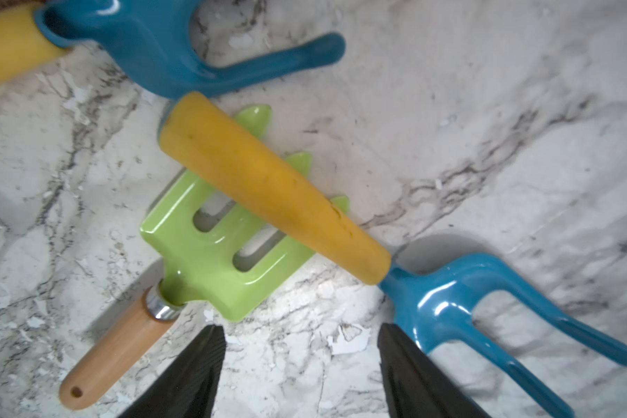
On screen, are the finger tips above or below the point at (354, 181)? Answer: below
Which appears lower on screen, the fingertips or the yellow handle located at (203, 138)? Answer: the fingertips
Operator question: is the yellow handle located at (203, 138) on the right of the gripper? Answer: nope
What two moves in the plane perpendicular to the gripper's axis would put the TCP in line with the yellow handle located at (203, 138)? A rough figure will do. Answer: left: 3 centimetres, up: 7 centimetres
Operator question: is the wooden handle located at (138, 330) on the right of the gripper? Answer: nope
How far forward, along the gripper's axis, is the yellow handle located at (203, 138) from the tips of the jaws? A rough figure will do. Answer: ~2 centimetres
